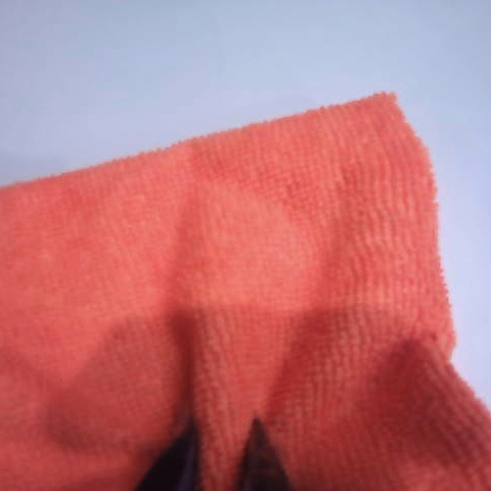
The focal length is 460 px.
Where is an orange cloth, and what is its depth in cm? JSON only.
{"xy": [225, 278], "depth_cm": 10.8}
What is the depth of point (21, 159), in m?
0.138
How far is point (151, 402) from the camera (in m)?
0.102
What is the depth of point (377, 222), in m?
0.106
